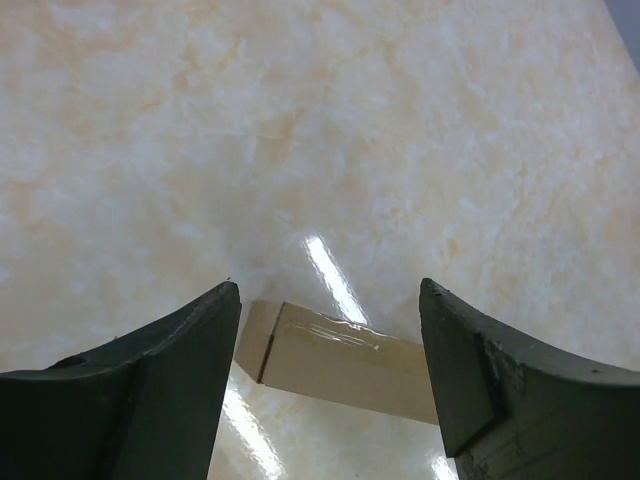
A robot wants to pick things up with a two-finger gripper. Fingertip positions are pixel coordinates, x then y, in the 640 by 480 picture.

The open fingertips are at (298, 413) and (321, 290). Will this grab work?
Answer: Yes

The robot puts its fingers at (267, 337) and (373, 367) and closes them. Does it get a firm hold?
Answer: No

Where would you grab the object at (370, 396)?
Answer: [[325, 411], [352, 310]]

